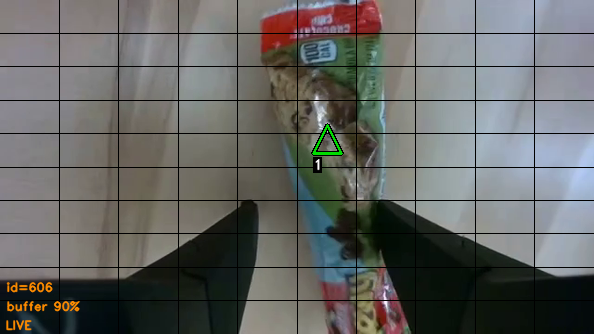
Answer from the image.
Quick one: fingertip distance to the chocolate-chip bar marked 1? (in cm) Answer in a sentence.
The gap is 3.1 cm.
